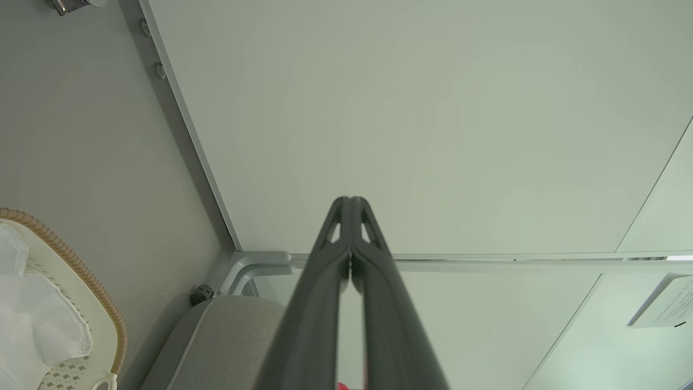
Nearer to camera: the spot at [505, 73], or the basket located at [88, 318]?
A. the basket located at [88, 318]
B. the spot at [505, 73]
A.
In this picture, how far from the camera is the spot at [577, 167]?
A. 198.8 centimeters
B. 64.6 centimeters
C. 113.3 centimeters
B.
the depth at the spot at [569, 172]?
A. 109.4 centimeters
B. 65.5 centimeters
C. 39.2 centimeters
B.
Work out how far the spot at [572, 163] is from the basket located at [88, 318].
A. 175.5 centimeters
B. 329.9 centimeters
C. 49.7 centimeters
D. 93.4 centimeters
D.
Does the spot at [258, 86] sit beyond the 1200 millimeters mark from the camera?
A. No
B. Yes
A.
